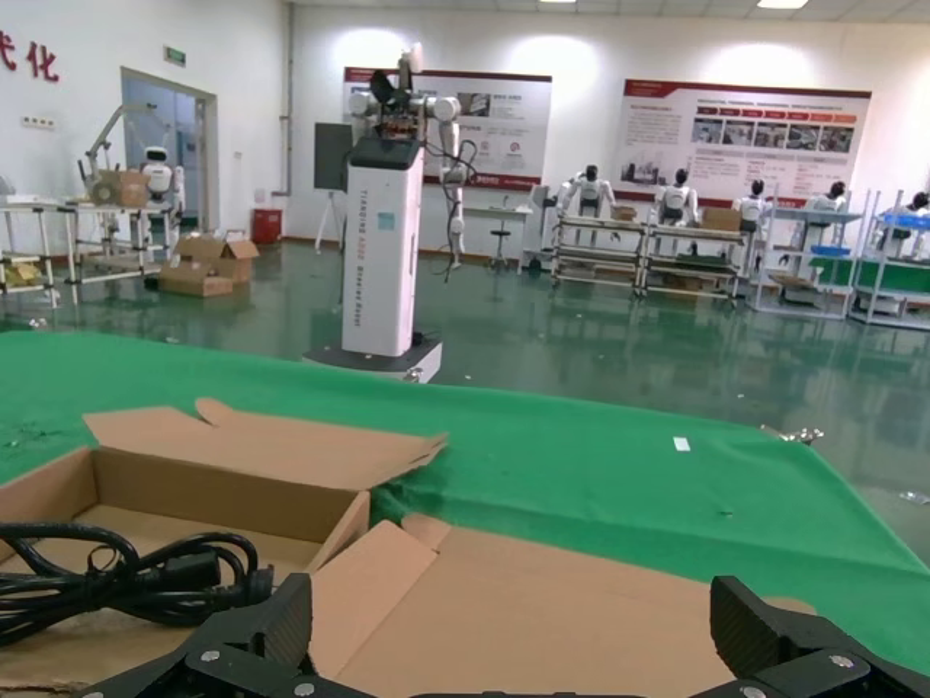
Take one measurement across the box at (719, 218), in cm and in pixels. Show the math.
Actual span: about 36.2 cm
Endpoints: (702, 217), (740, 221)
Span in the image = sqrt((740 - 702)^2 + (221 - 217)^2) = 38 px
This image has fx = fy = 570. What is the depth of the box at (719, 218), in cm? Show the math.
Depth = focal length * actual span / span in the image = 570 * 36.2 / 38 = 543.0 cm
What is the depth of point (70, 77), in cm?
474.5
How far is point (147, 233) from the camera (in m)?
5.019
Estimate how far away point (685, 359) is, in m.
3.926
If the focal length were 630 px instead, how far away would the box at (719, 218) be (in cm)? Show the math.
Depth = focal length * actual span / span in the image = 630 * 36.2 / 38 = 600.2 cm
